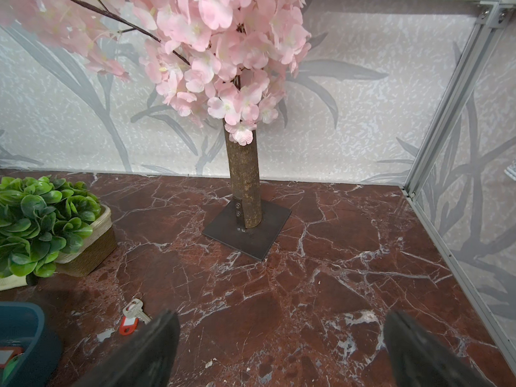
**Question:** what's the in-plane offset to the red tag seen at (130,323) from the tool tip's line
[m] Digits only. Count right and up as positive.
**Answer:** [-0.223, -0.211]

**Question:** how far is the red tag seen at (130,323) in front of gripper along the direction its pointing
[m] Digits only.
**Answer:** 0.142

